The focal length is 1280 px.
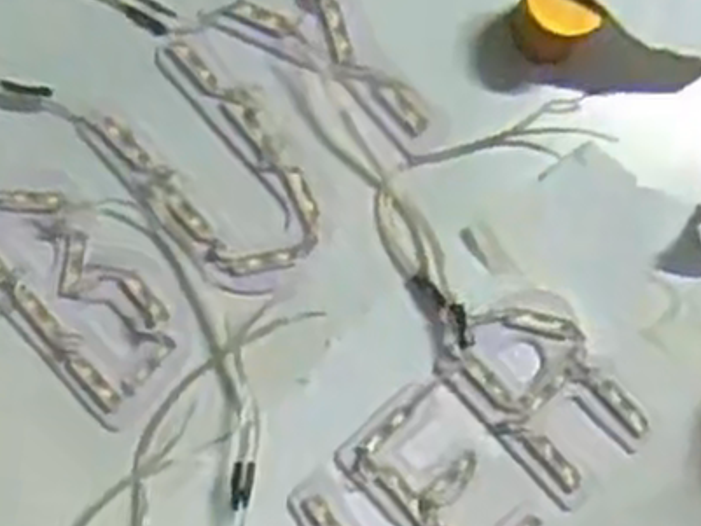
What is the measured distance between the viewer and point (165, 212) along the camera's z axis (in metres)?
0.522

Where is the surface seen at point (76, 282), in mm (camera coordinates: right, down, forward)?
(-111, 8, 517)

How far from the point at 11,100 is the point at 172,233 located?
0.086 metres

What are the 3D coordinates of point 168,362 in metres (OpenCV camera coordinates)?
(-0.073, 0.040, 0.513)

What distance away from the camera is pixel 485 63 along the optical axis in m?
0.535

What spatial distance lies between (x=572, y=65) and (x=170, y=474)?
0.768 ft

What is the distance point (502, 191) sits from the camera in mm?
529

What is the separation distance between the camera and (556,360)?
521mm

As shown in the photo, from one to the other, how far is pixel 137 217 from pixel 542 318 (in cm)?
16.9

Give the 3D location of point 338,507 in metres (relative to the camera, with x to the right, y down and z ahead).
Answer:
(-0.005, 0.098, 0.510)

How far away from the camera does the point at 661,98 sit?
0.539m

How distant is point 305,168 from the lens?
525mm

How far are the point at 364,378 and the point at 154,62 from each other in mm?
155

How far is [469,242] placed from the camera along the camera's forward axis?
52.7 centimetres

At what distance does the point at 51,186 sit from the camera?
523 millimetres

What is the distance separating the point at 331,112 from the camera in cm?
52.8

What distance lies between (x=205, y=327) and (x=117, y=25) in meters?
0.129

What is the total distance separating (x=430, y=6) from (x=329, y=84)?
0.175 ft
